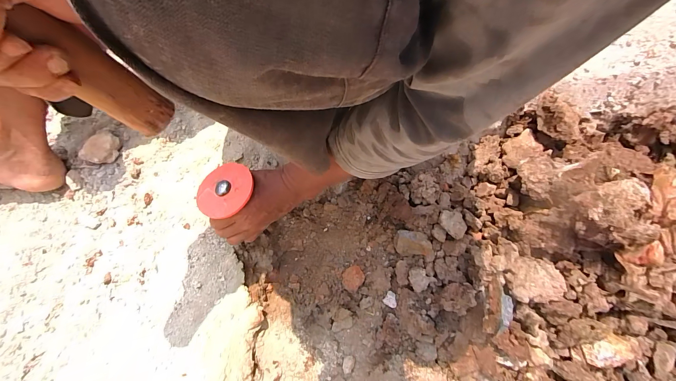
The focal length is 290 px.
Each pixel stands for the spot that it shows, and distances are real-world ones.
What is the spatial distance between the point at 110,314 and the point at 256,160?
29.3 centimetres

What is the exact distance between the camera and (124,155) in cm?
47.7

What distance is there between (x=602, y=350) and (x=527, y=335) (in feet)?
0.339

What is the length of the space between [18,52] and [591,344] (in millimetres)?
696

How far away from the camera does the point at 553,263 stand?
0.430 m

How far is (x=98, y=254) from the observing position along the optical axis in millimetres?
433

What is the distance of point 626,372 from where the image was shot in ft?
1.477

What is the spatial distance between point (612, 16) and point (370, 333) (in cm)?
47.3

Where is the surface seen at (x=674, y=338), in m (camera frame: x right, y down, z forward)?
(0.523, 0.230, 0.452)

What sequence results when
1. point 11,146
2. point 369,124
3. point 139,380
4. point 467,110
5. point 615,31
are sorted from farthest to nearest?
point 11,146 → point 139,380 → point 369,124 → point 467,110 → point 615,31

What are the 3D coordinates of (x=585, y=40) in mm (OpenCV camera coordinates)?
(119, -72, 139)

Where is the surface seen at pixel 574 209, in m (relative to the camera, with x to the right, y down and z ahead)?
(0.306, 0.025, 0.376)

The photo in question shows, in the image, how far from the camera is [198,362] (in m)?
0.366

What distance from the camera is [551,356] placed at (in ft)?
1.477

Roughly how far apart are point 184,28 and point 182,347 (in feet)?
1.328

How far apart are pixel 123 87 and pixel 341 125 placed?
0.192m

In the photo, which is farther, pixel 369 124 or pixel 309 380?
pixel 309 380

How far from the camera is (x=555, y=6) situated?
0.116 meters

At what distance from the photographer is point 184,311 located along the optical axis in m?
0.385

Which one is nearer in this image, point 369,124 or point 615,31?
point 615,31

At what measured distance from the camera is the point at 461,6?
0.154 metres

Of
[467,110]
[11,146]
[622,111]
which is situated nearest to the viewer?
[467,110]

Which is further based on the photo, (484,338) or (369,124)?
(484,338)
